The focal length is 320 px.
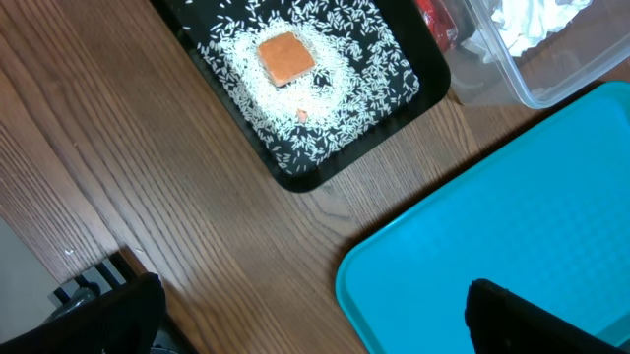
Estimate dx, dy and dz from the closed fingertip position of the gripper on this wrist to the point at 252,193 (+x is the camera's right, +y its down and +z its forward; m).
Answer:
(-0.061, -0.019, 0.217)

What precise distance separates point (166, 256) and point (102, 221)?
6.5 cm

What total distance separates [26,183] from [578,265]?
1.946 ft

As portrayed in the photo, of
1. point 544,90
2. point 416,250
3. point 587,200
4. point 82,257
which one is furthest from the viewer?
point 587,200

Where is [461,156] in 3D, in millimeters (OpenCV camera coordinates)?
(157, -23, 346)

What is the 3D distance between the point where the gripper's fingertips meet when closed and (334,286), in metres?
0.257

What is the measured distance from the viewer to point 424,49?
0.297m

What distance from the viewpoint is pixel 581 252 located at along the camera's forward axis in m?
0.384

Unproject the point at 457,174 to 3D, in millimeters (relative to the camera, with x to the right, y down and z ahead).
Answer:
(153, -4, 348)

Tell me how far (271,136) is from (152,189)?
12.1 centimetres

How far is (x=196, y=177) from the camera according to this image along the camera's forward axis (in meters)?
0.301

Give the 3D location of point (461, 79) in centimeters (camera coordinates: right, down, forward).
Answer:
(14.3, -9.8, 31.3)

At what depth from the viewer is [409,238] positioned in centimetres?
34.6

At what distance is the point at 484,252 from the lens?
14.29 inches

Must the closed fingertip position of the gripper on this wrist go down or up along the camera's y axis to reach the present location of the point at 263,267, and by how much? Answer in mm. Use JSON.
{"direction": "down", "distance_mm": 57}

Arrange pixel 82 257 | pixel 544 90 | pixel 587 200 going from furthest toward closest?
pixel 587 200 → pixel 82 257 → pixel 544 90

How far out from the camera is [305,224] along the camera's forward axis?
0.325m

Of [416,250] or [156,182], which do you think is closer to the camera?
[156,182]

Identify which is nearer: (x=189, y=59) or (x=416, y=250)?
(x=189, y=59)

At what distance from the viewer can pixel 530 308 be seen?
7.3 centimetres

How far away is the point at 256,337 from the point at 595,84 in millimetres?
471

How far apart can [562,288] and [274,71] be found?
421 millimetres

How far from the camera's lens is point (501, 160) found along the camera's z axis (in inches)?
13.91

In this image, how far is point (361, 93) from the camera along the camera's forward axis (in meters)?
0.315

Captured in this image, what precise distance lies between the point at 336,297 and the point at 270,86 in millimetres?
226

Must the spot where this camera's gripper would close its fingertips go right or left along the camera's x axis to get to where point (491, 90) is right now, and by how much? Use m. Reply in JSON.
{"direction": "right", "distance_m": 0.154}

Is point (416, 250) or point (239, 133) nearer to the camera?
point (239, 133)
